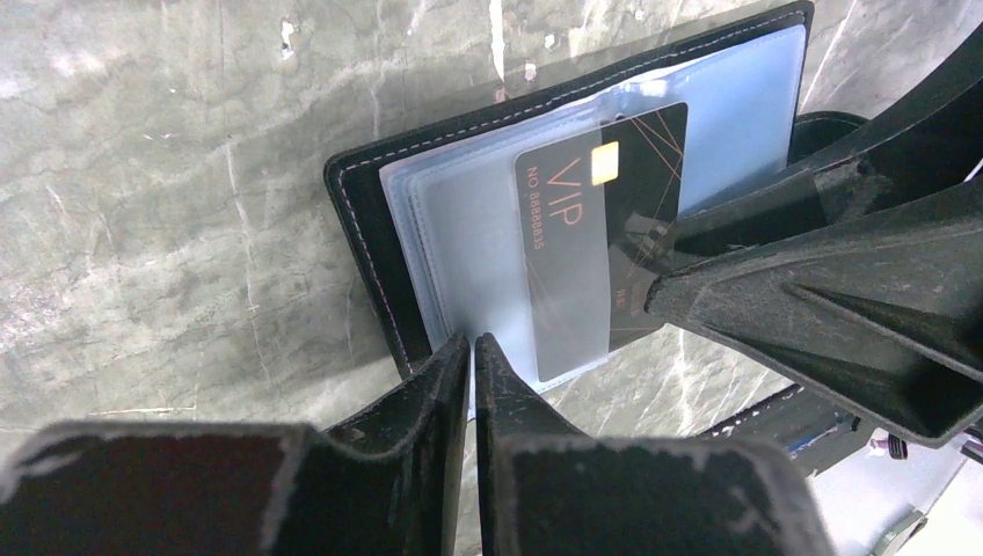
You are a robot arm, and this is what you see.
What distance along the pointing axis separates the jaws from the dark VIP card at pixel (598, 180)?
(a) 68 millimeters (b) 31 millimeters (c) 327 millimeters (d) 150 millimeters
b
Horizontal alignment with the dark VIP card requires moving which way, left or right?
(a) right (b) left
a
How far left/right must the TCP travel to sit in line with the card holder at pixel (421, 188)?
10 millimeters left
